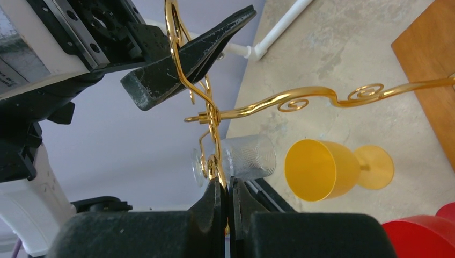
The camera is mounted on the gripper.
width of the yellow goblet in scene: 3 inches.
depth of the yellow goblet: 13 inches.
